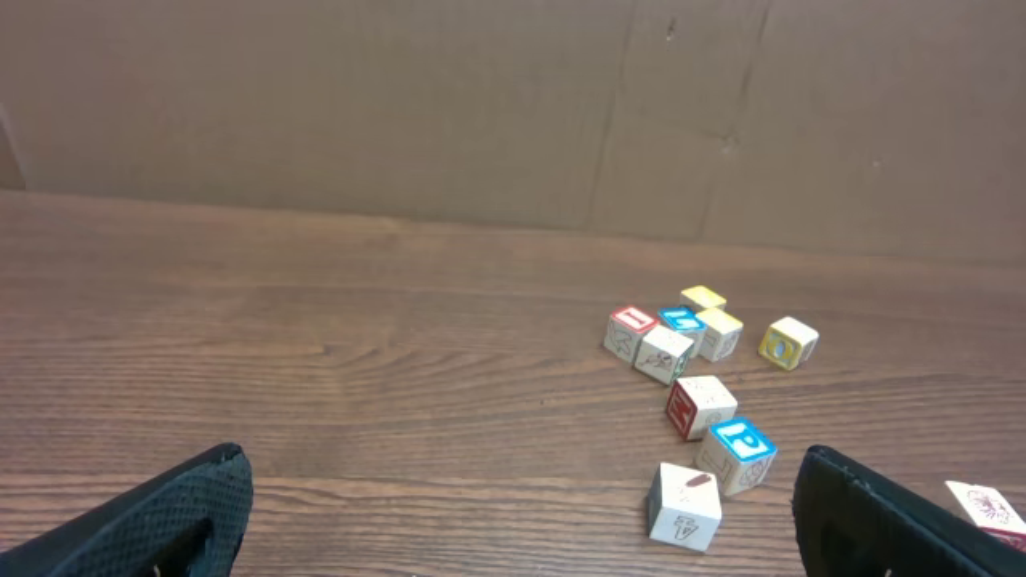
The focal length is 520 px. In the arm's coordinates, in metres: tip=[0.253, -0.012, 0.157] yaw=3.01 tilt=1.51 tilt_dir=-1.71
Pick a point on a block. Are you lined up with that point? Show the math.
Block: at (685, 513)
Going straight down, the gripper lands: below the image
Gap right in the image ≈ 0.106 m
Gap up in the image ≈ 0.107 m
Image right, in the arm's axes = (cos(yaw), sin(yaw)) = (cos(3.01), sin(3.01)) = (-0.991, 0.131)
Image up, in the arm's axes = (-sin(yaw), cos(yaw)) = (-0.131, -0.991)
Move = gap right * image right + gap up * image up = 0.106 * (-0.991, 0.131) + 0.107 * (-0.131, -0.991) = (-0.119, -0.092) m
Goal = tip + move = (0.253, -0.012) + (-0.119, -0.092) = (0.134, -0.104) m
Length of the move = sqrt((-0.119)^2 + (-0.092)^2) = 0.150 m
Lined up (within 0.02 m)? 0.150 >= 0.02, so no
